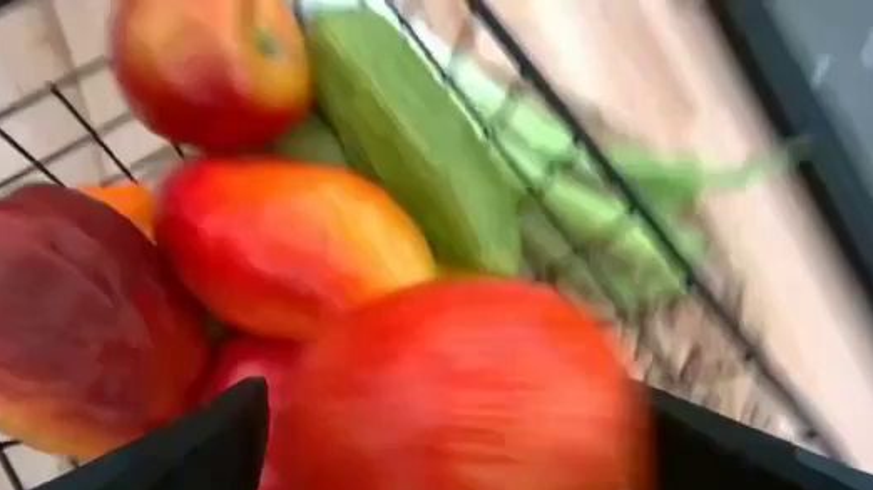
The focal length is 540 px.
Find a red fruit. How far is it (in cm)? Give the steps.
Location: (209, 57)
Opposite edges: (117, 76), (308, 76)
Size in pixels = 308 - 117 = 191 px
True size ≈ 6.1 cm
Depth = focal length · true size / size in pixels = 540 · 6.1 / 191 = 17.2 cm
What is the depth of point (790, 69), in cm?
33.5
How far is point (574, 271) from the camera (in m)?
0.285
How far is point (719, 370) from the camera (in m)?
0.297
